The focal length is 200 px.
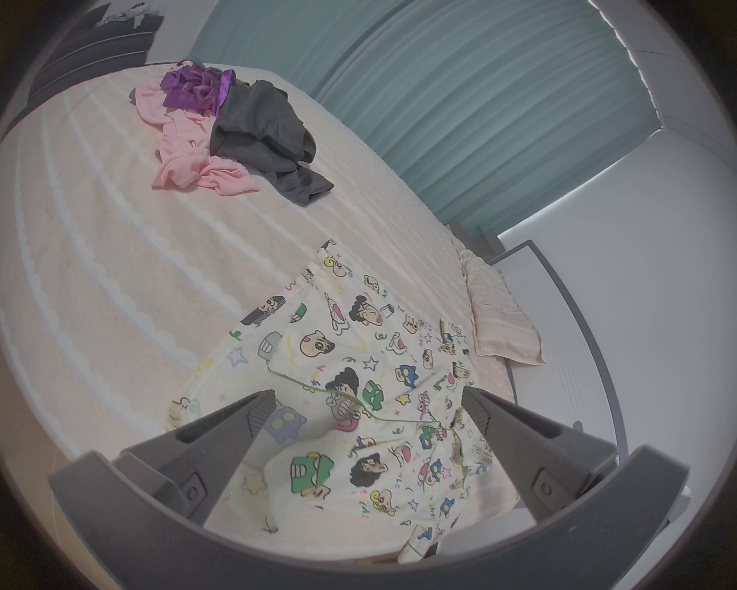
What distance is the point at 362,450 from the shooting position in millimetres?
211

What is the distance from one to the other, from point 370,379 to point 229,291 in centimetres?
22.6

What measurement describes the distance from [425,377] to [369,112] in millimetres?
1582

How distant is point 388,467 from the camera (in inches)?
8.52

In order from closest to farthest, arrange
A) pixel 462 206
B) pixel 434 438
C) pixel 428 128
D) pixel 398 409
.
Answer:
1. pixel 398 409
2. pixel 434 438
3. pixel 428 128
4. pixel 462 206

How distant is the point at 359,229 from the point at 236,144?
1.006 feet

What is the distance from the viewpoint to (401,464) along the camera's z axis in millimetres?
229

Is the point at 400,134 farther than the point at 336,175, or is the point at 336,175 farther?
the point at 400,134

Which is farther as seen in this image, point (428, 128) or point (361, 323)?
point (428, 128)

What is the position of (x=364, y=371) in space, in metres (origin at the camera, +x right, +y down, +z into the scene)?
(-0.005, 0.112, 0.281)

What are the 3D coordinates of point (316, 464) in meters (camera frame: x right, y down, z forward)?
(-0.047, 0.157, 0.146)

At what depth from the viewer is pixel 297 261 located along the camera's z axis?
296 mm

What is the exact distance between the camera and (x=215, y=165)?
229 millimetres

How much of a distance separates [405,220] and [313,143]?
0.448 meters

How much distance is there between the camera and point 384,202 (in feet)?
2.197

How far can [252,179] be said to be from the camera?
292 mm

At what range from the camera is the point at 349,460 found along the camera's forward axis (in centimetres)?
19.5

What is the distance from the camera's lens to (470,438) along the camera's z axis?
0.383m

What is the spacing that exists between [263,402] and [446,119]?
5.363ft

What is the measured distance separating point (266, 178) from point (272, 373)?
0.348 m

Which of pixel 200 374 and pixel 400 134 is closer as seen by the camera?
pixel 200 374

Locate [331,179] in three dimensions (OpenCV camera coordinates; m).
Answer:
(-0.096, -0.308, 0.485)

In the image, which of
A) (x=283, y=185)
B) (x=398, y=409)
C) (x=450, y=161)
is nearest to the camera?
(x=398, y=409)
